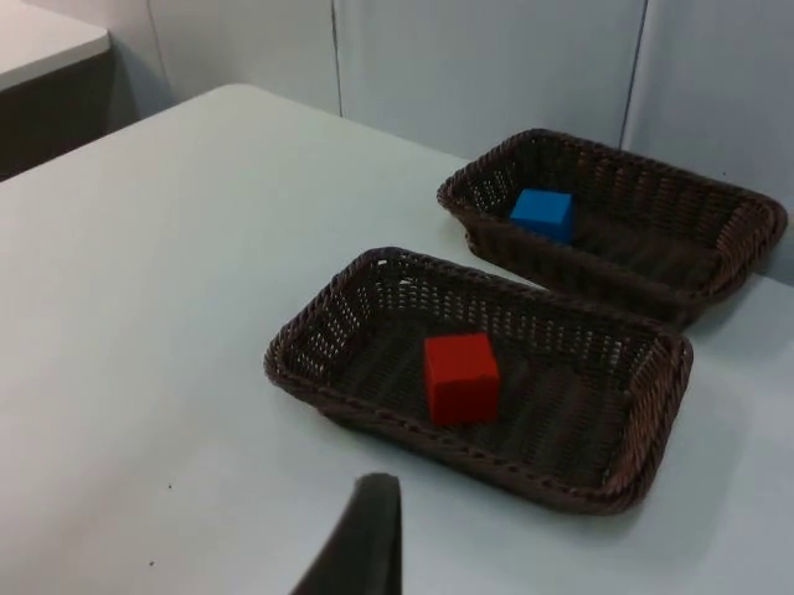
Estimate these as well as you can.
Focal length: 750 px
**Is the red cube at (462, 372) more than 8.4 centimeters wide from edge to edge?
Options: Yes | No**
No

**In the image, does the red cube at (462, 372) appear up or down from the blue cube at (541, 211)?
Options: up | down**
down

**Is the blue cube at (541, 211) more than 2 centimeters wide?
Options: Yes | No**
Yes

**Without touching the camera, which way should the blue cube at (541, 211) be moved sideways so that it's centred horizontally in the frame?
Options: left | right**
left

